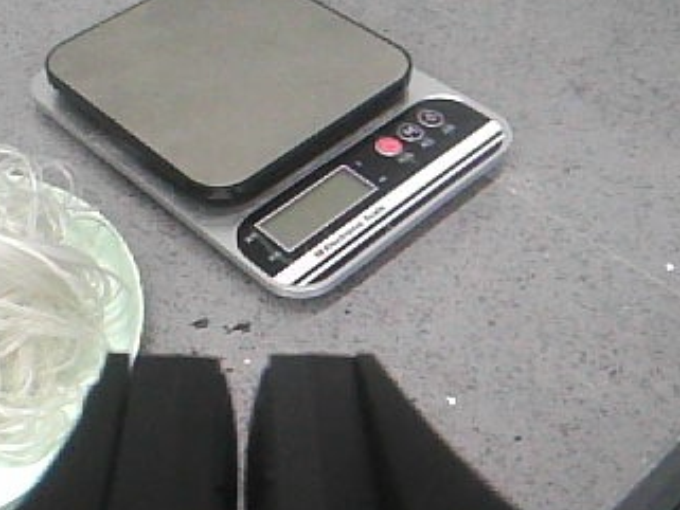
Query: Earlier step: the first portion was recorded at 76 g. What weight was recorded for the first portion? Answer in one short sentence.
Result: The first portion was recorded at 76 g.
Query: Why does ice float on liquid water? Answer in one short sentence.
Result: Ice floats because it is less dense than liquid water.
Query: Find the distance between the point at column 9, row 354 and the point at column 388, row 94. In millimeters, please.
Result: 214 mm
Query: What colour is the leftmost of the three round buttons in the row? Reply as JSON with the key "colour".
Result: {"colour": "red"}
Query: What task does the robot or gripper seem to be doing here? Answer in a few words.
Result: Weighing out food portions
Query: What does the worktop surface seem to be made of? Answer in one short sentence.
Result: It seems to be made of speckled stone or a stone-like material.
